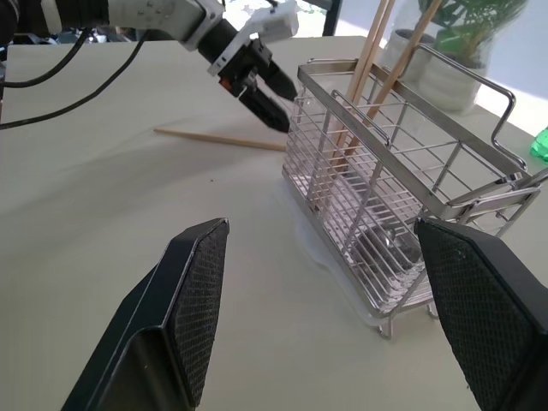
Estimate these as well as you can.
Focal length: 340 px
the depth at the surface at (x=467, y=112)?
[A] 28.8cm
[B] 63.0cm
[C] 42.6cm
[B]

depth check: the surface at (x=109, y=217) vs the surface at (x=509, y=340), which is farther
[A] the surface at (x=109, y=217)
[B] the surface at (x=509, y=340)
[A]

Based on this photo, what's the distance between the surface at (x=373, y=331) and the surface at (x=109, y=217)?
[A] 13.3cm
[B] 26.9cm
[B]

